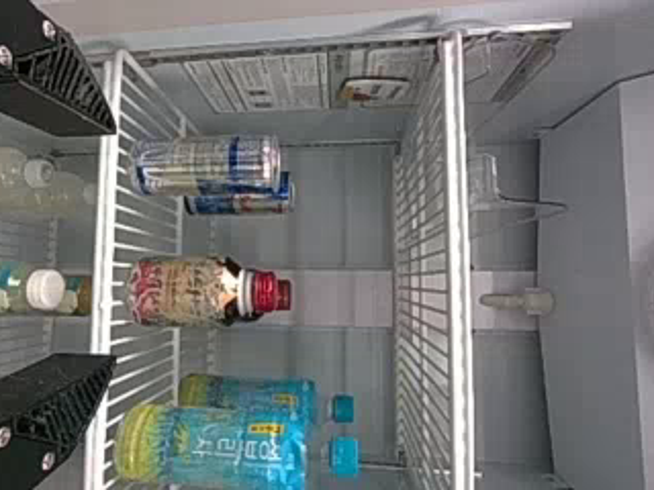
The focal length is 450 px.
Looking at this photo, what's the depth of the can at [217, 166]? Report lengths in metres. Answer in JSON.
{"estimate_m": 0.387}
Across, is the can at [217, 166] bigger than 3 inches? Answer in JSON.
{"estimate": false}
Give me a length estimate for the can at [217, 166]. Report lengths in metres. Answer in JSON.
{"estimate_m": 0.132}
